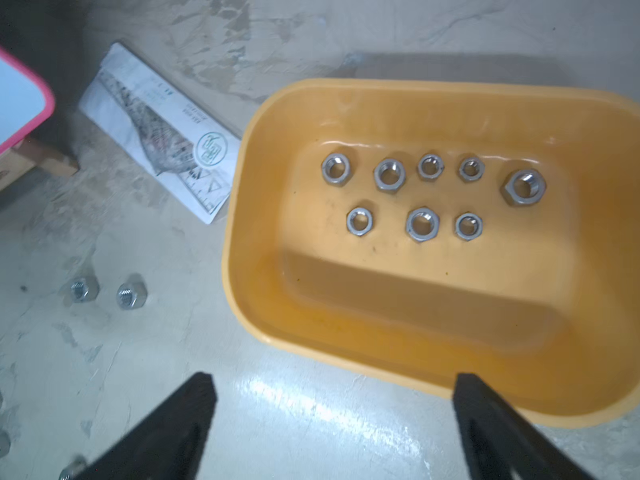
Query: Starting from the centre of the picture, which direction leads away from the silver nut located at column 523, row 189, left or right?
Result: left
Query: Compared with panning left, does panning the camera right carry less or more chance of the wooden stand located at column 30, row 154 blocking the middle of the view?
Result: less
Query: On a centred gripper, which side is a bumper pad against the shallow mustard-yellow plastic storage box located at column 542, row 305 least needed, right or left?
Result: left
